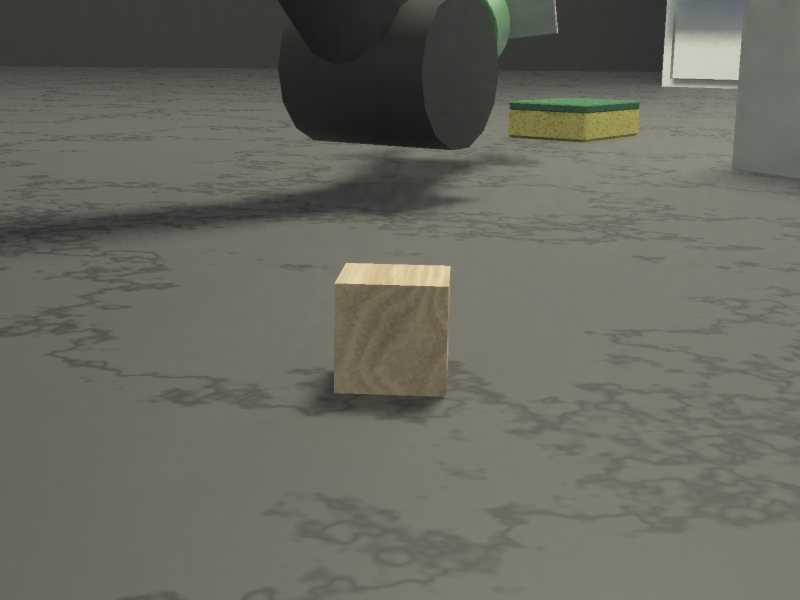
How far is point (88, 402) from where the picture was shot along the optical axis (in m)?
0.224

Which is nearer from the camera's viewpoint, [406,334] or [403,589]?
[403,589]

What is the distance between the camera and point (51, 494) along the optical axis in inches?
7.04

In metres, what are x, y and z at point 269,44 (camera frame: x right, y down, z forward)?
(-0.304, -0.595, 2.802)

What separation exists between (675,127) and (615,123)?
0.159 meters

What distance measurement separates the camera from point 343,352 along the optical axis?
9.09 inches

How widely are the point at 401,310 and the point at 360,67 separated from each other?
0.916ft

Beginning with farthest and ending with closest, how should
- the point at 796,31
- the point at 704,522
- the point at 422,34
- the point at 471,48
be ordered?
the point at 796,31
the point at 471,48
the point at 422,34
the point at 704,522

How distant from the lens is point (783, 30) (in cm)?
63.7

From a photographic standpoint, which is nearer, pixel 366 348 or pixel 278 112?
pixel 366 348

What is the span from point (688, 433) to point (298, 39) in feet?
1.104

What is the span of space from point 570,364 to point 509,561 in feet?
0.337

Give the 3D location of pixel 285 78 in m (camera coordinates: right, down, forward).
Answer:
(-0.049, -0.094, 0.512)

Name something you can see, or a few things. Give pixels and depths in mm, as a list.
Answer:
- sponge [573, 119]: 843 mm

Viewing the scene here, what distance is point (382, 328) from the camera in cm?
23.0

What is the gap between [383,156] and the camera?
2.342ft

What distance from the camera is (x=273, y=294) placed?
0.322 m

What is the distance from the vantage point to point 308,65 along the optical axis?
1.652ft
